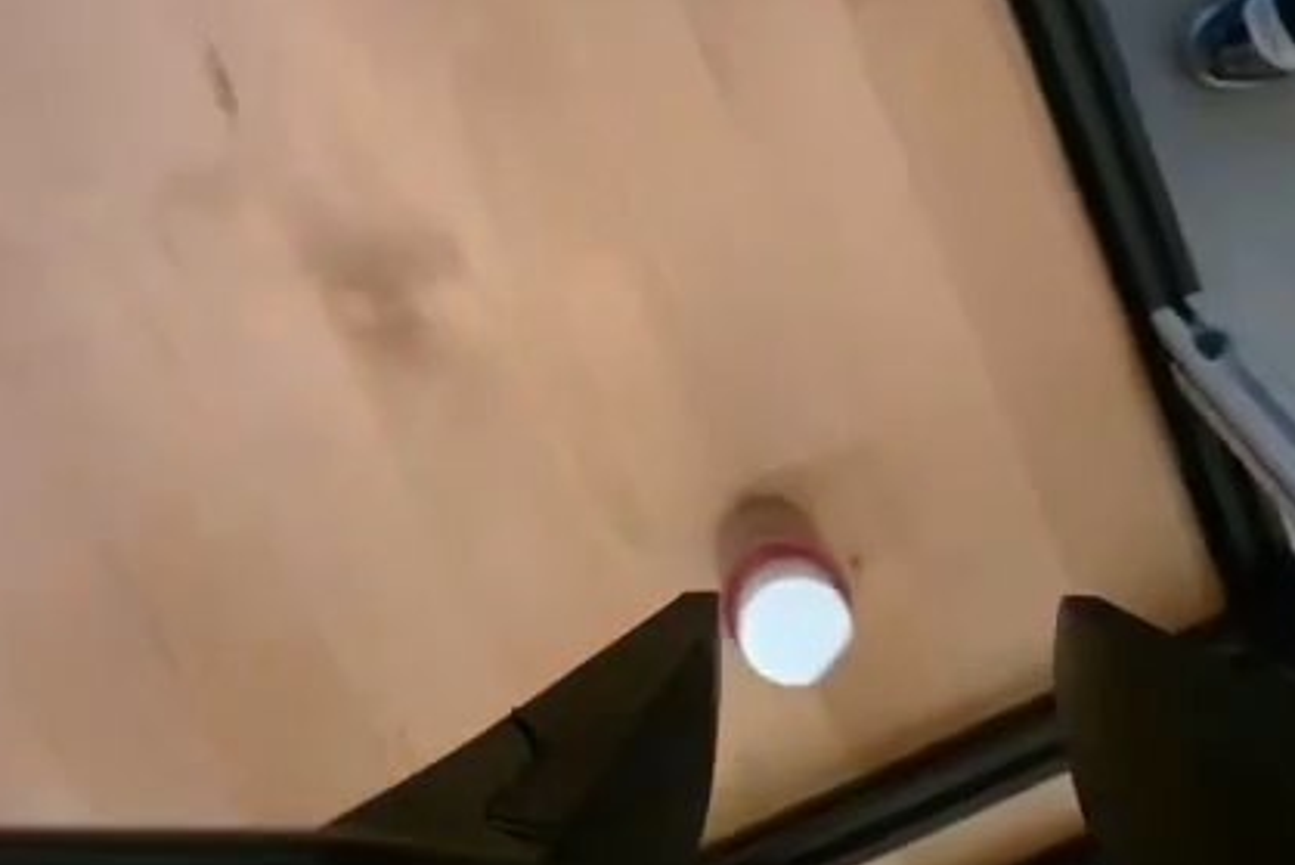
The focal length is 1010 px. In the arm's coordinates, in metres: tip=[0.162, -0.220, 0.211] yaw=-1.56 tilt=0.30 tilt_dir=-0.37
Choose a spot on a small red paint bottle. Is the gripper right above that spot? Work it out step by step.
Small red paint bottle: at (791, 624)
Going straight down, the gripper lands at: (751, 473)
Gap right in the picture ≈ 0.003 m
Gap up in the picture ≈ -0.027 m
Picture right, in the arm's axes = (cos(yaw), sin(yaw)) = (cos(-1.56), sin(-1.56)) = (0.011, -1.000)
Picture up, in the arm's axes = (-sin(yaw), cos(yaw)) = (1.000, 0.011)
Move = gap right × picture right + gap up × picture up = 0.003 × (0.011, -1.000) + (-0.027) × (1.000, 0.011) = (-0.027, -0.003) m
Goal = tip + move = (0.162, -0.220) + (-0.027, -0.003) = (0.135, -0.223) m
Length of the move = √((-0.027)² + (-0.003)²) = 0.027 m
Lined up (within 0.02 m)? 0.027 ≥ 0.02, so no
